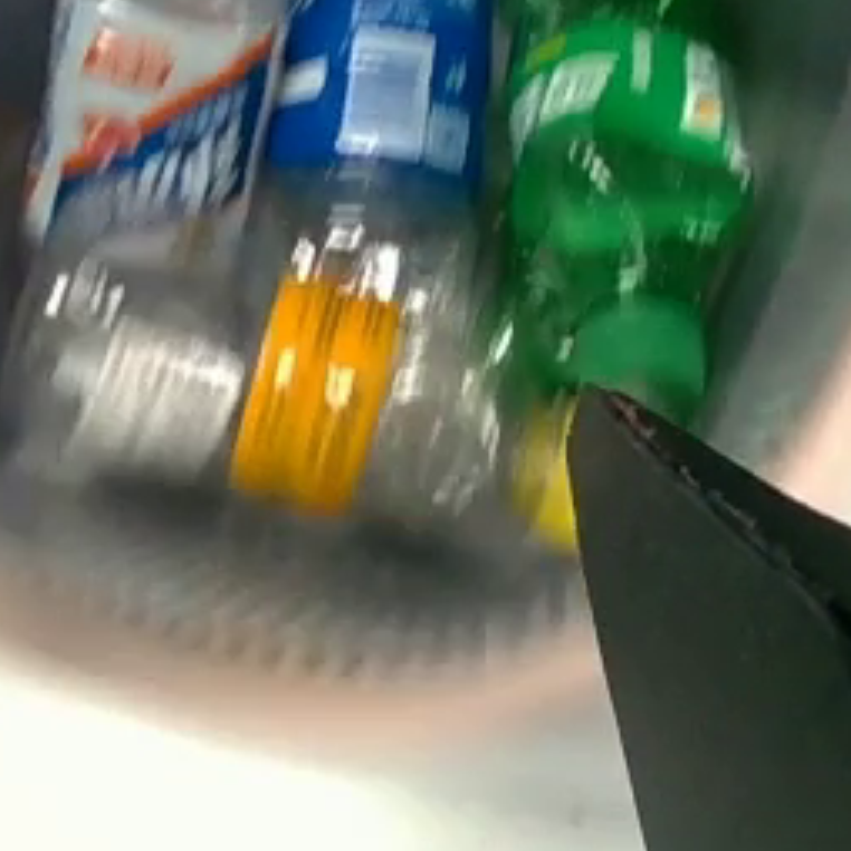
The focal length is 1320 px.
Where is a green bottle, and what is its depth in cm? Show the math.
Location: (631, 179)
Edges: (509, 152), (740, 149)
Span in the image = √((740 - 509)² + (152 - 149)²) = 231 px
Physical span ≈ 6.0 cm
Distance = focal length × physical span / span in the image = 1320 × 6.0 / 231 = 34.3 cm
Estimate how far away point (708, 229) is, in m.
0.337
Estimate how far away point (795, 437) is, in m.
0.164
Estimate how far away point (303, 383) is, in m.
0.284
